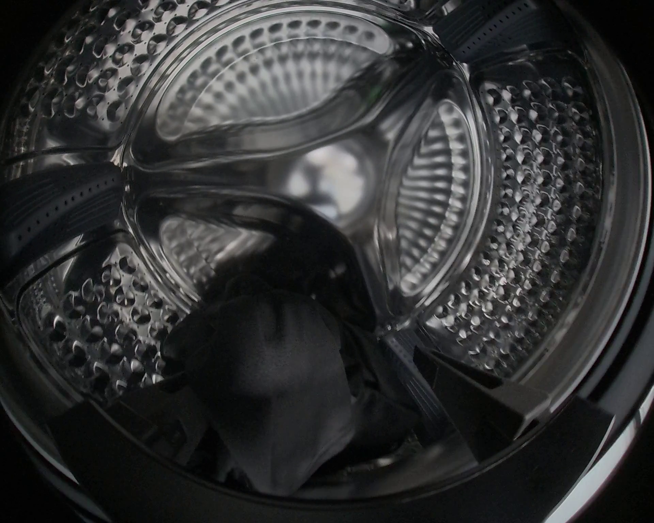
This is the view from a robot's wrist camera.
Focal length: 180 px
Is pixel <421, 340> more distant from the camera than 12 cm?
yes
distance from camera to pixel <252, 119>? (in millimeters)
132 mm
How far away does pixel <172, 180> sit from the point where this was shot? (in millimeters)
150 mm
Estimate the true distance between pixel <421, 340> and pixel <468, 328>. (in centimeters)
7.1 cm
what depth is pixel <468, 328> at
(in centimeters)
19.6 cm
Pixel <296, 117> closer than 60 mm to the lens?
no
